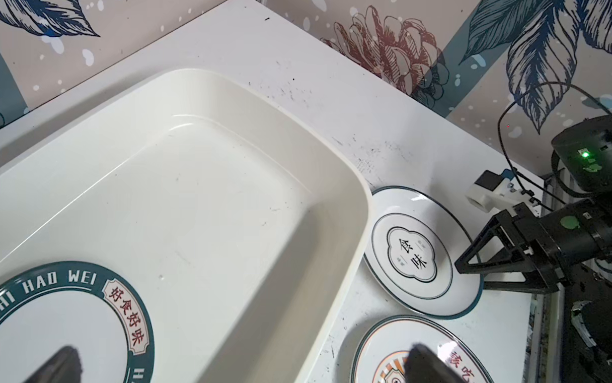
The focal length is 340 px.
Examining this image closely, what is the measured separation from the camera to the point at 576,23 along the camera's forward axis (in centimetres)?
59.6

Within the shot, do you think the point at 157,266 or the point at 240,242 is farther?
the point at 240,242

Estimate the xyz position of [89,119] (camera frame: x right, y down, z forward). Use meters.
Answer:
(-0.243, -0.075, 0.340)

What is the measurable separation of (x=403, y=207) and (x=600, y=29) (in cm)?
38.3

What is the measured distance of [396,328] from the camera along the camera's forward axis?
441 millimetres

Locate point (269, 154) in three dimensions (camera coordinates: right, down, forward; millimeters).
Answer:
(-56, -51, 493)

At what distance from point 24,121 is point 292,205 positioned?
15.45 inches

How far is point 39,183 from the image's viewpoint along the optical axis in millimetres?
317

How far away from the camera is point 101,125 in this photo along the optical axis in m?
0.358

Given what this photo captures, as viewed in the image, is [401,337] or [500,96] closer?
[401,337]

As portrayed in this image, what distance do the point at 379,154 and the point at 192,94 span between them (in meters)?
0.324

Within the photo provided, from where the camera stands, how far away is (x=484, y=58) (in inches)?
26.88

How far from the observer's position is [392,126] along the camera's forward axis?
65.5cm

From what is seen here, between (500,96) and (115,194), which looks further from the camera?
(500,96)

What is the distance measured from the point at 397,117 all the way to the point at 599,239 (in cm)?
33.4

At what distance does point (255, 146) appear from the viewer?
19.44 inches

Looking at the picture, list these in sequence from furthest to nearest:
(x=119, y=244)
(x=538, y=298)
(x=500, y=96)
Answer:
(x=500, y=96) > (x=538, y=298) > (x=119, y=244)

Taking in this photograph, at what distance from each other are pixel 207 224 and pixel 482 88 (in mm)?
590

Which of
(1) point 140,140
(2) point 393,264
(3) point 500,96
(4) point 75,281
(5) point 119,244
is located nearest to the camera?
(4) point 75,281

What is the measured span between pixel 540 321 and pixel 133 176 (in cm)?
59.0

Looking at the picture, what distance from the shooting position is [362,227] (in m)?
0.407

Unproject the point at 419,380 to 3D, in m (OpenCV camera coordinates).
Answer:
(0.028, 0.045, 0.098)

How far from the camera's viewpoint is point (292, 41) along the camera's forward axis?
2.284 ft
